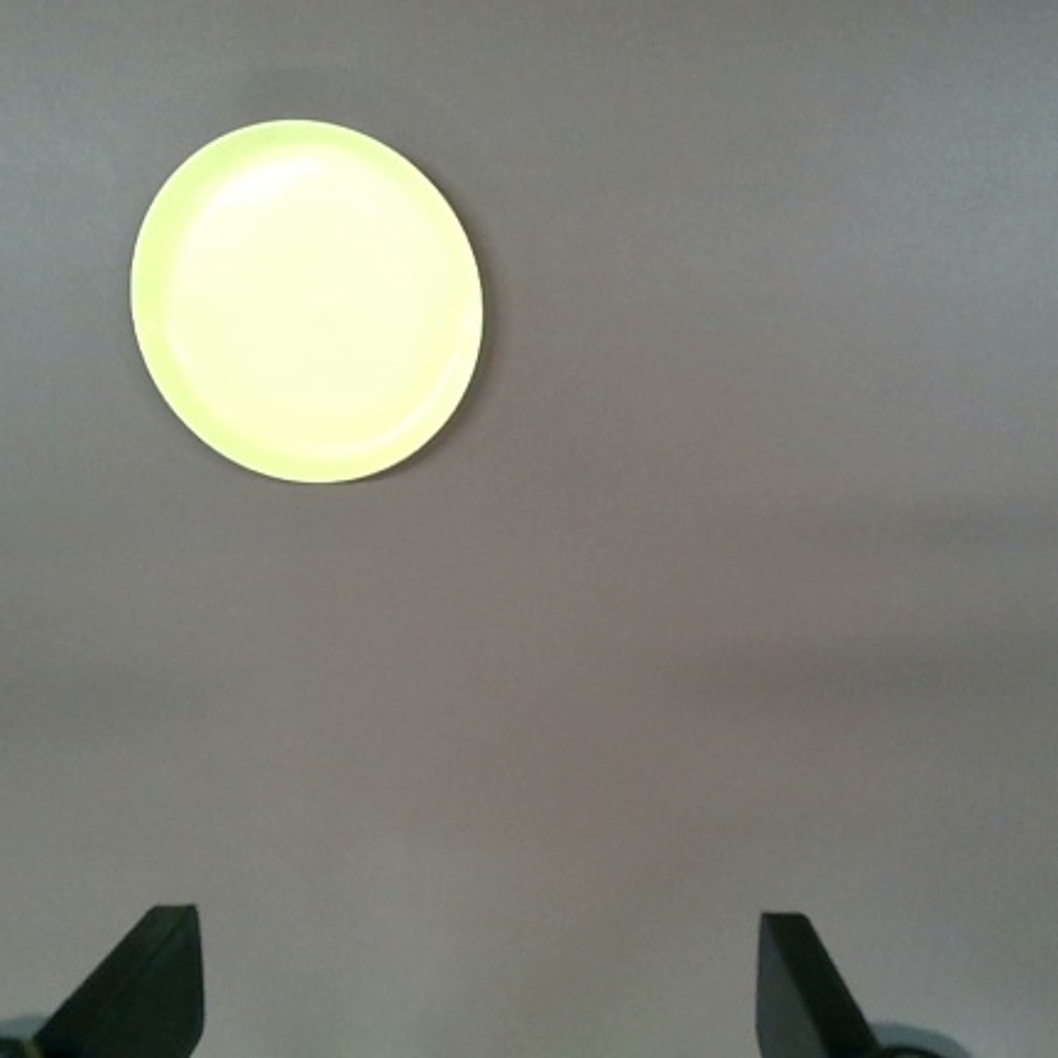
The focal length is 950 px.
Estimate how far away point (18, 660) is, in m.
0.568
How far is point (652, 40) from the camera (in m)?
0.483
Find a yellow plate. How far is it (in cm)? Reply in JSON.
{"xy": [304, 268], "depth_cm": 50.6}
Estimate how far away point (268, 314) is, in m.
0.512
